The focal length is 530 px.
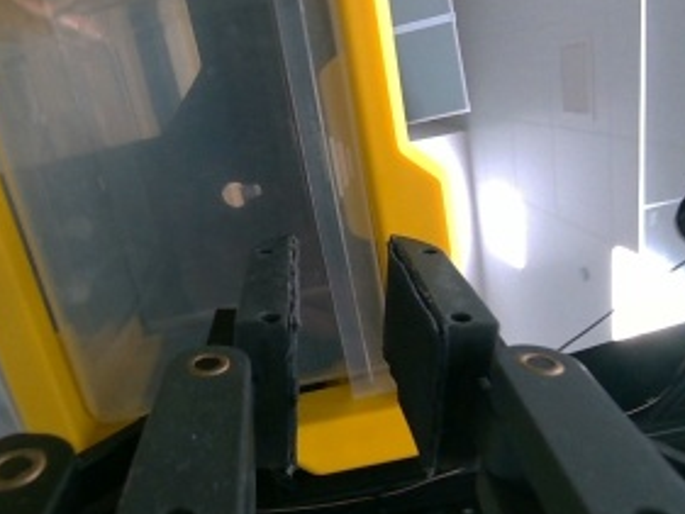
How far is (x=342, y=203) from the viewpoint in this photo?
11.6 cm

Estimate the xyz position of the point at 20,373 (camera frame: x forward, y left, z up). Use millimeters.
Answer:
(121, 77, -28)

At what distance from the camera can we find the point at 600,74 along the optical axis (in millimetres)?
2084

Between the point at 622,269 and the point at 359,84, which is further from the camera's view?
the point at 622,269

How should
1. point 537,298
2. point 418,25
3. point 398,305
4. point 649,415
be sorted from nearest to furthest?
point 398,305, point 649,415, point 418,25, point 537,298

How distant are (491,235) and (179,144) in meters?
3.088

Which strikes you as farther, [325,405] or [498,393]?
[325,405]

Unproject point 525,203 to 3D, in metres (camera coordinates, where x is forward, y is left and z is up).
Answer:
(2.917, -0.970, 0.289)

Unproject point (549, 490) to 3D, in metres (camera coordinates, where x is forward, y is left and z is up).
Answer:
(0.056, -0.021, -0.024)

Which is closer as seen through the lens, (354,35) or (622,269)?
(354,35)

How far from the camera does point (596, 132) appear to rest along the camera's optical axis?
2.219 metres

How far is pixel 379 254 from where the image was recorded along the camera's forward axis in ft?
0.392

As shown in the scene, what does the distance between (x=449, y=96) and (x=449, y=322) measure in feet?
7.293

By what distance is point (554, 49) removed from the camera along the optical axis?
2.314 metres

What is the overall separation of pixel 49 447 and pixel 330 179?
0.250 feet

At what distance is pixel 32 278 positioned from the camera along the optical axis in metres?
0.122

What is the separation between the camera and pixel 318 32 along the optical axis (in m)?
0.107

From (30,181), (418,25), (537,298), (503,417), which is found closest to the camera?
(503,417)

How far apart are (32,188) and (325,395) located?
8.5cm

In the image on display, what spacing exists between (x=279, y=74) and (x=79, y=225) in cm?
5.8

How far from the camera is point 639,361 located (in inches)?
51.82

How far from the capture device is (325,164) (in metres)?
0.114
